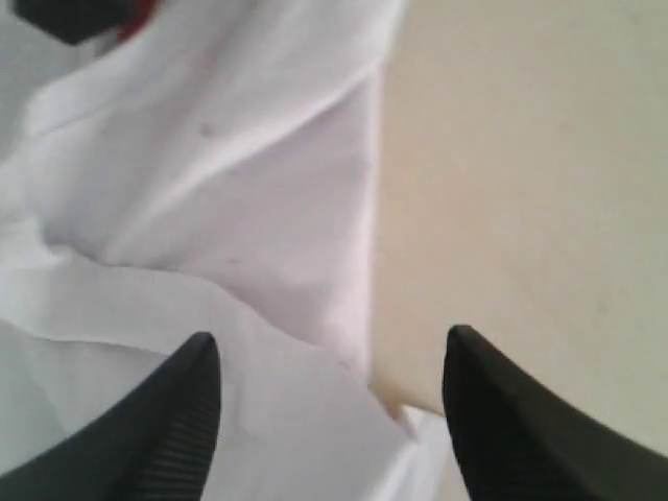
(1) Gripper pointing at the white cloth at (193, 172) with under 4.3 cm of offset from its axis? Write 1 for yes and 0 for no.
Solution: 0
(2) Along the tool's pointing axis, how far past the tip is the white cloth at (193, 172)? Round it.
Solution: 12 cm.
